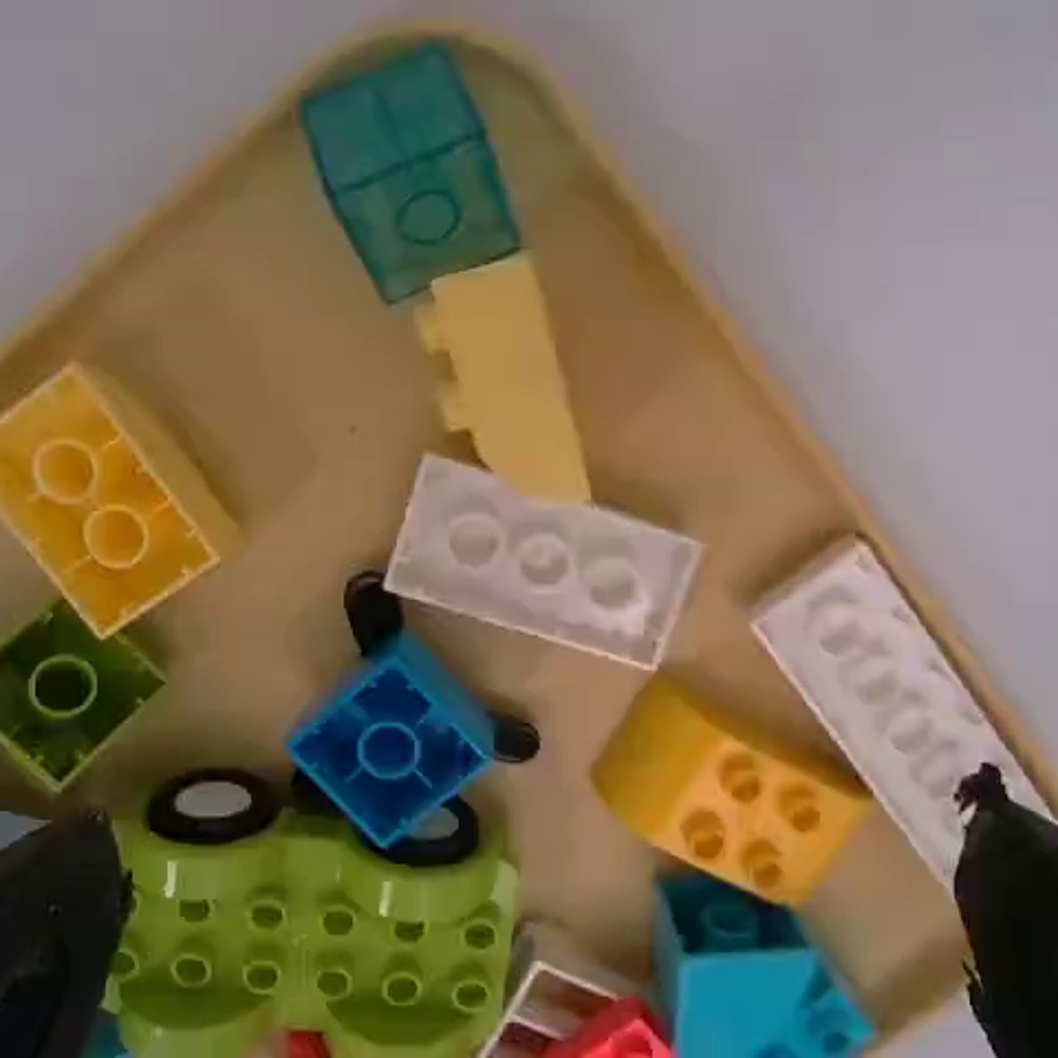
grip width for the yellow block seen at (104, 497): 4.9 centimetres
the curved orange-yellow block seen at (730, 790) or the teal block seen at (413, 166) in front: The teal block
